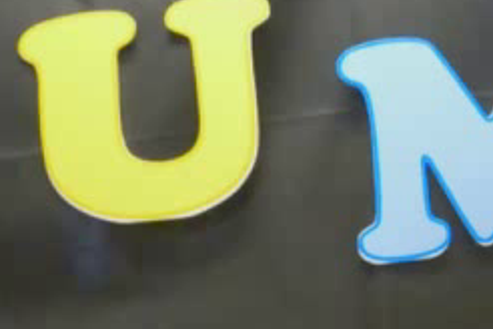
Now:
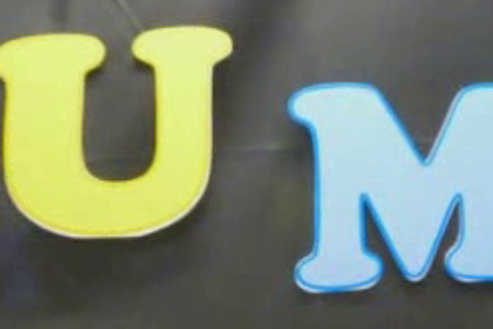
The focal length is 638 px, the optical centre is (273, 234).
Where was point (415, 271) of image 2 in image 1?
[487, 235]
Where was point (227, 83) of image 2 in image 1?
[269, 48]
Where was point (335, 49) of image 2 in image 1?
[381, 3]
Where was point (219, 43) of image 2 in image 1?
[256, 6]
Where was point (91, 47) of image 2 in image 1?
[121, 22]
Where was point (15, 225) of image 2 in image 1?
[62, 214]
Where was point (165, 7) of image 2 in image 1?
out of view
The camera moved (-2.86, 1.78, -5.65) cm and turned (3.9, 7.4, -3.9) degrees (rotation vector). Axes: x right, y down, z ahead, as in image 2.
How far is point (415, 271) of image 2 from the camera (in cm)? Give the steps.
In image 1: (487, 235)
Lens distortion: too large to triangulate
Estimated depth ≈ 86.9 cm
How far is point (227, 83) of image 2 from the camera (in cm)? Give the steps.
In image 1: (269, 48)
Lens distortion: too large to triangulate
Estimated depth ≈ 89.0 cm
